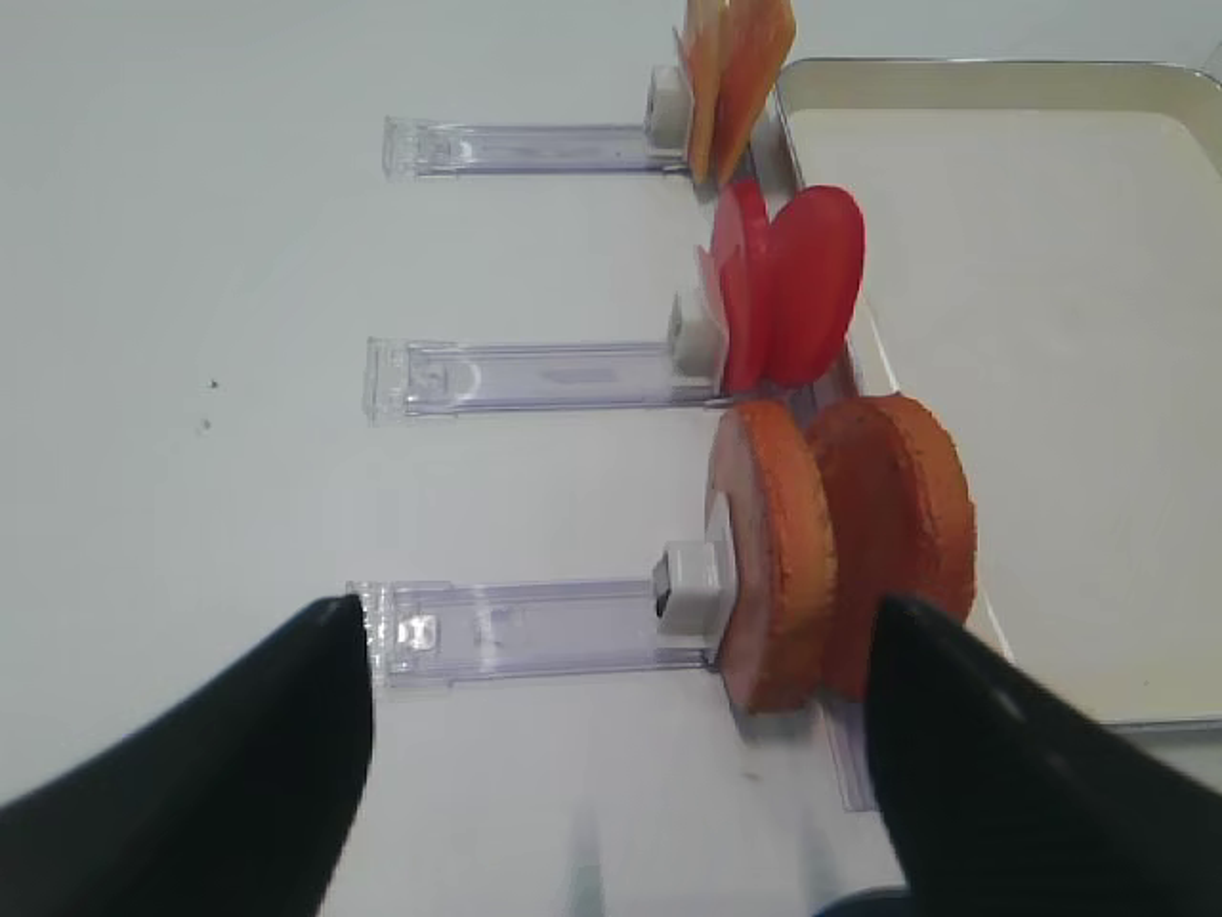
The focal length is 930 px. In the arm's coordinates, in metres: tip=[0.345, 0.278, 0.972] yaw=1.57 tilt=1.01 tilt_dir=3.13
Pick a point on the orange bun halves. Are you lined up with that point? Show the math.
Orange bun halves: at (823, 547)
Where the gripper would land if lowered straight down: (600, 909)
Gap right in the image: about 0.059 m
Gap up in the image: about 0.071 m
Image right, in the arm's axes = (cos(yaw), sin(yaw)) = (cos(1.57), sin(1.57)) = (0.001, 1.000)
Image up, in the arm's axes = (-sin(yaw), cos(yaw)) = (-1.000, 0.001)
Move = gap right * image right + gap up * image up = 0.059 * (0.001, 1.000) + 0.071 * (-1.000, 0.001) = (-0.071, 0.059) m
Target = tip + move = (0.345, 0.278) + (-0.071, 0.059) = (0.274, 0.337) m
Distance to move = sqrt((-0.071)^2 + 0.059^2) = 0.092 m
Lined up (within 0.02 m)? 0.092 >= 0.02, so no
